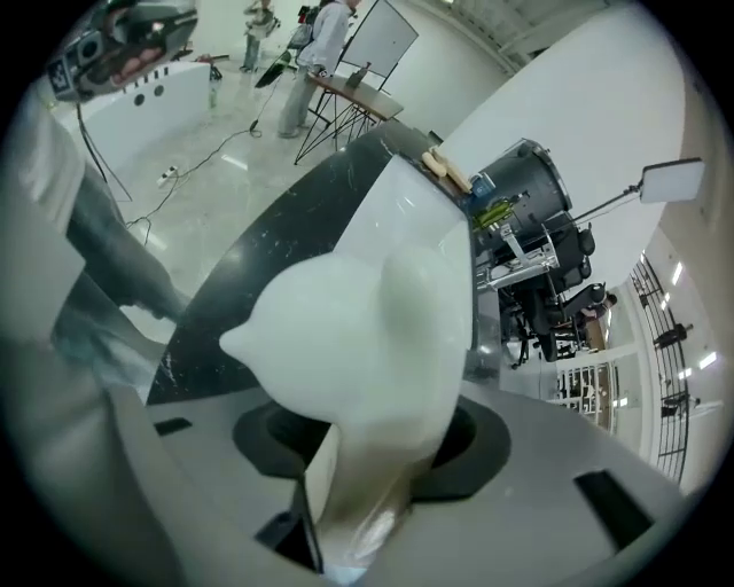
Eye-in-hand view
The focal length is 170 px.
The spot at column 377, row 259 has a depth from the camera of 24.5 centimetres.
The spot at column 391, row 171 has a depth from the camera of 34.6 centimetres.
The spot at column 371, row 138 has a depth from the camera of 35.5 centimetres.
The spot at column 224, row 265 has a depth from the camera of 13.9 centimetres.
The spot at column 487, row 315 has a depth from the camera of 36.4 centimetres.
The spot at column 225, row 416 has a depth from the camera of 10.3 centimetres.
